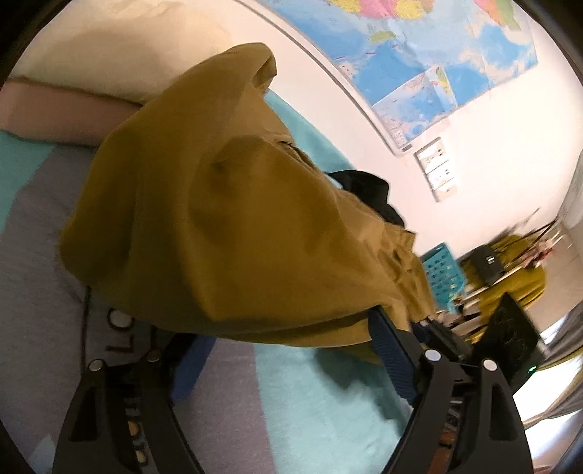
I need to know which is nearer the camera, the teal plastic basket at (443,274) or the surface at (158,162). The surface at (158,162)
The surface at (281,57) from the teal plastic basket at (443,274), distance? 95 centimeters
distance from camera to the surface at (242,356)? 13 centimeters
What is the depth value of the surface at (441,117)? 35 centimeters
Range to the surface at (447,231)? 76 centimeters
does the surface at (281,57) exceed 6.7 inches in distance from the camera Yes
